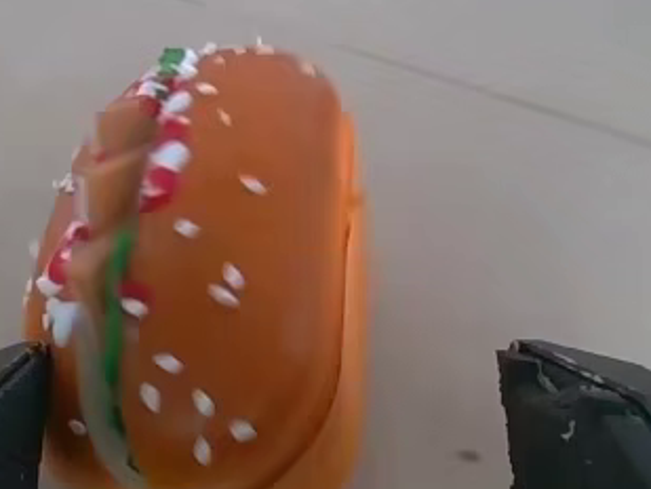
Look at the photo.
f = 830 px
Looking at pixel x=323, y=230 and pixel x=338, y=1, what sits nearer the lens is pixel x=323, y=230.
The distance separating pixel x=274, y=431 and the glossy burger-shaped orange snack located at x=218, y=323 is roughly 1.3 cm.
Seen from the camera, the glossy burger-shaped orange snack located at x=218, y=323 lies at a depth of 8.8 cm.
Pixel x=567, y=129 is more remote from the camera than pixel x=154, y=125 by 8.7 cm.
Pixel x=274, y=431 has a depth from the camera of 8.7 cm.
